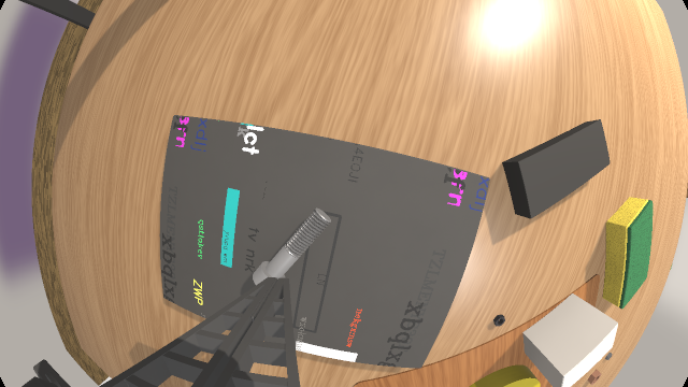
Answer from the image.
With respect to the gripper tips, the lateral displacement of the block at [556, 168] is 19.0 centimeters right.
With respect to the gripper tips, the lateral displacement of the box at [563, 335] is 22.9 centimeters right.
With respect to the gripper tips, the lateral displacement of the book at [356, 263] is 4.1 centimeters right.
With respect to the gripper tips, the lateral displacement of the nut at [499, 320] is 17.2 centimeters right.
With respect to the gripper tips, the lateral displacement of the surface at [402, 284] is 7.2 centimeters right.
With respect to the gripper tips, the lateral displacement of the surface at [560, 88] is 22.9 centimeters right.
